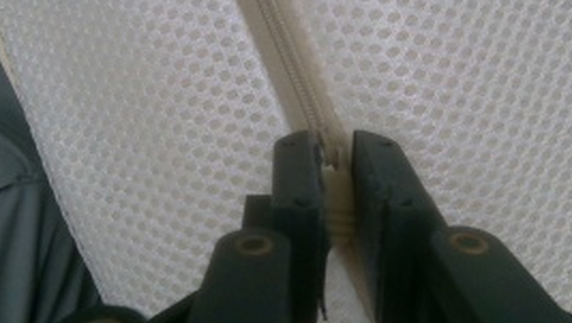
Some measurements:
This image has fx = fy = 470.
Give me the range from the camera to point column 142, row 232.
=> 127 millimetres
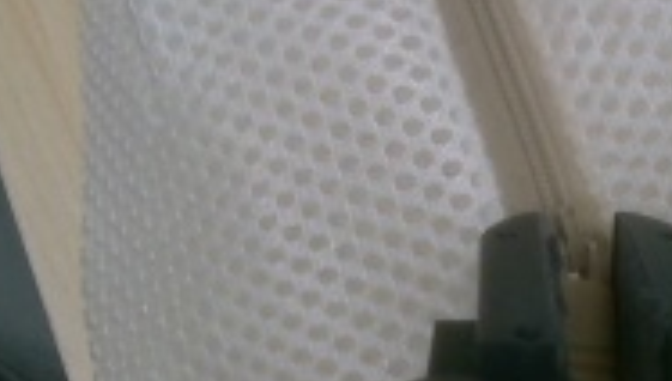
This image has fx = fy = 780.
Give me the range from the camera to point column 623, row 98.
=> 101 millimetres
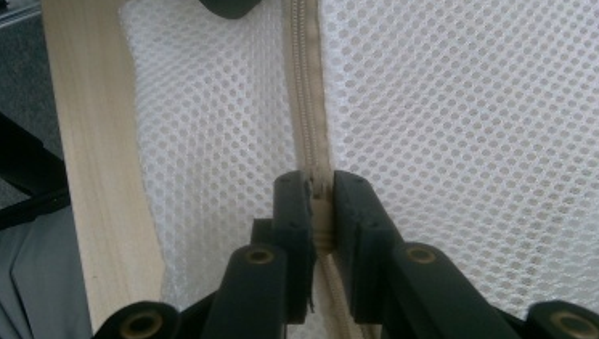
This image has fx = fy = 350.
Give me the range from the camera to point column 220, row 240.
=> 124 millimetres
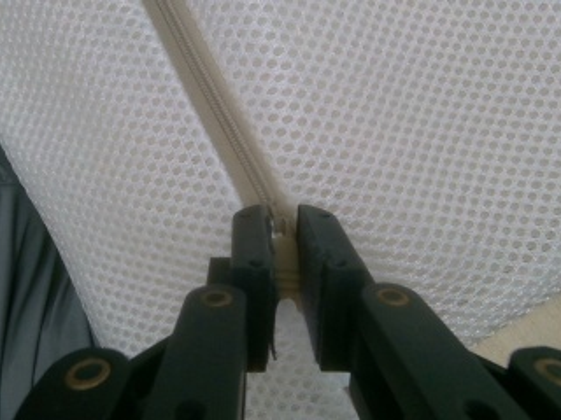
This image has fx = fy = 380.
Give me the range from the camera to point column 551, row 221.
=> 129 millimetres
